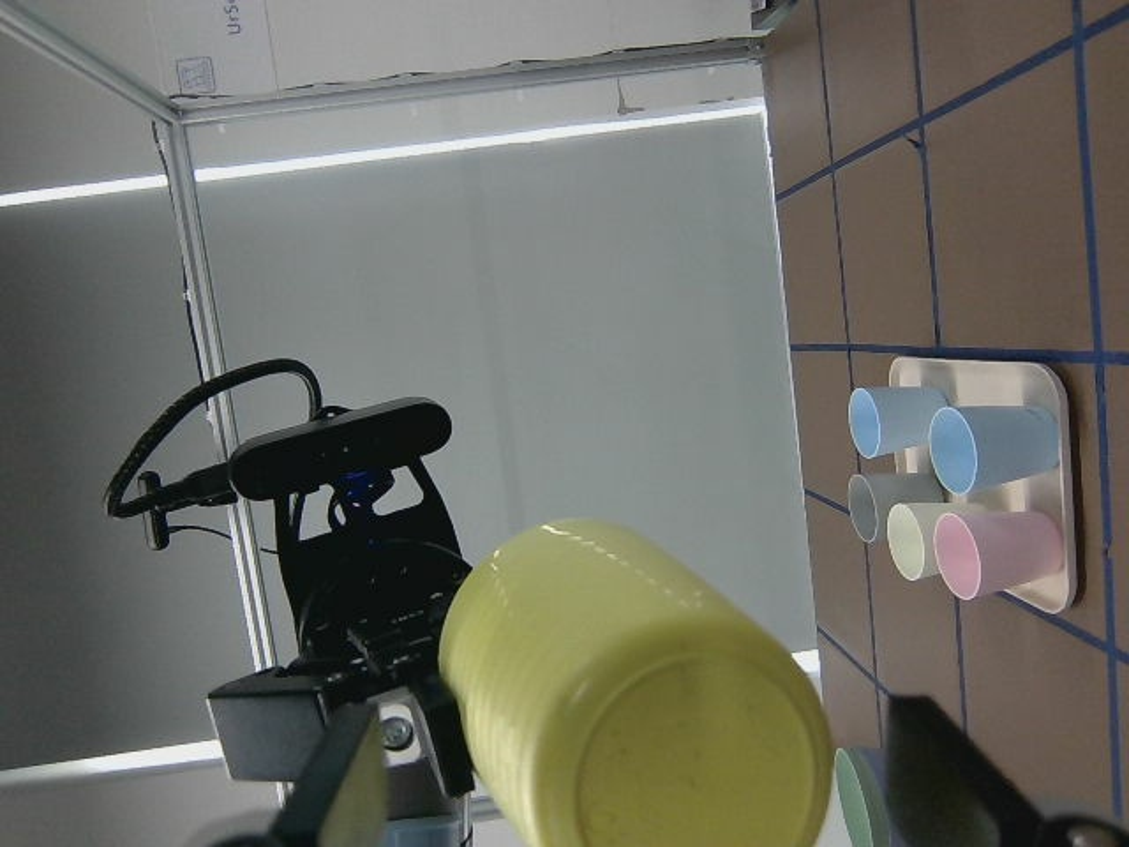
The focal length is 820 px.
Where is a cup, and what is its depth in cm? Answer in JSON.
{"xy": [981, 445], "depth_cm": 67.4}
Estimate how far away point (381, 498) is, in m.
0.368
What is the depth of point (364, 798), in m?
0.132
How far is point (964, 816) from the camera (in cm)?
11.6
